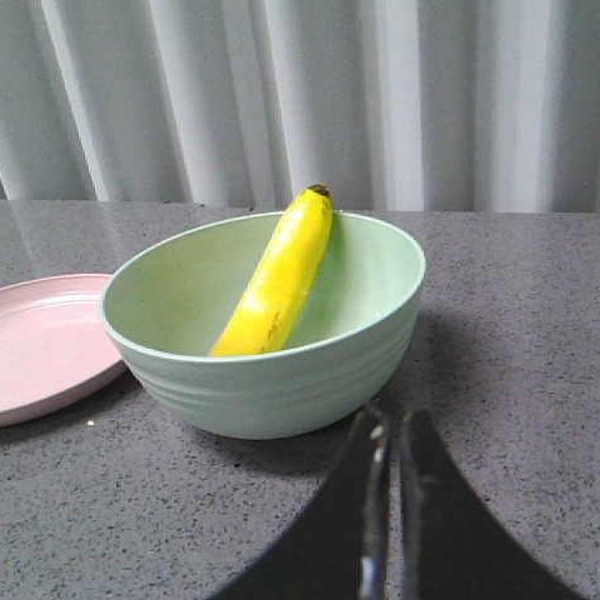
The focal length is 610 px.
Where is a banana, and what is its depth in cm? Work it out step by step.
Location: (278, 276)
Endpoints: (257, 266), (309, 293)
Apparent size = √((309 − 257)² + (293 − 266)²) = 59 px
True size ≈ 4.1 cm
Depth = focal length × true size ÷ apparent size = 610 × 4.1 ÷ 59 = 42.4 cm
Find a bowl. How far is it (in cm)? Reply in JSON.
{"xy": [270, 363], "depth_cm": 29.4}
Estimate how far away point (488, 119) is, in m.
0.68
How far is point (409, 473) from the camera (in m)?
0.09
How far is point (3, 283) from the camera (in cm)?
61.3
